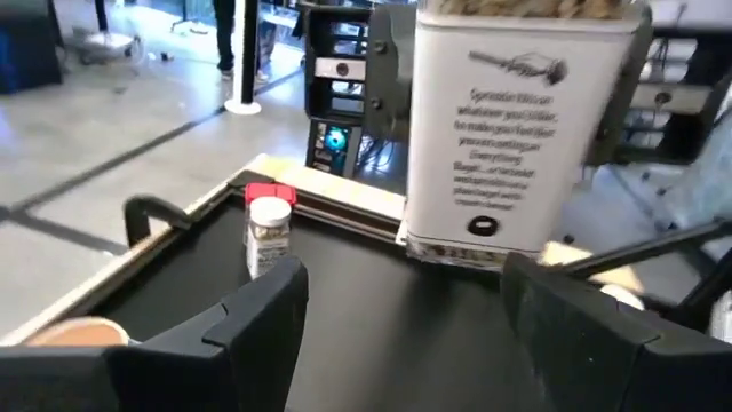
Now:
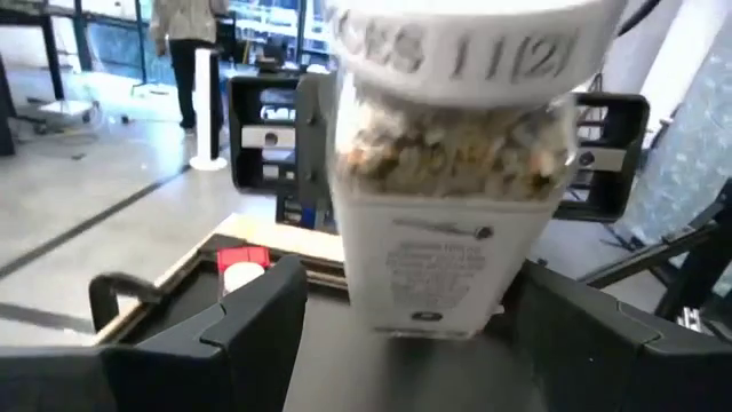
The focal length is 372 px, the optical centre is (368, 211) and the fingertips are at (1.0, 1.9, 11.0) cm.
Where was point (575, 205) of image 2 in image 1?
[639, 149]
